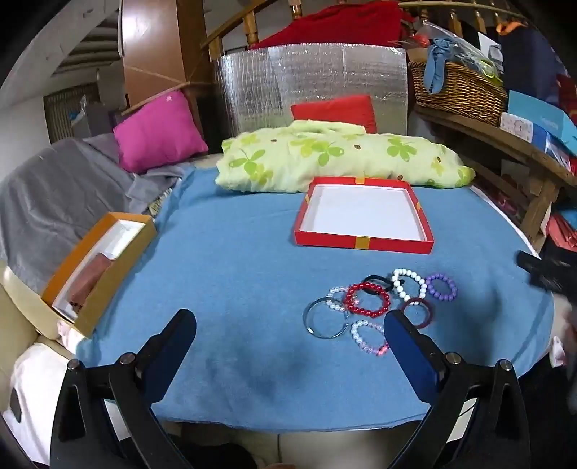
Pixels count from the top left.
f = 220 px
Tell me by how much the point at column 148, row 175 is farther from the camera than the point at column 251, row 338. Roughly 417 mm.
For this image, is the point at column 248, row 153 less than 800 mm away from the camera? Yes.
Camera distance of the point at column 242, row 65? Roughly 840 mm.
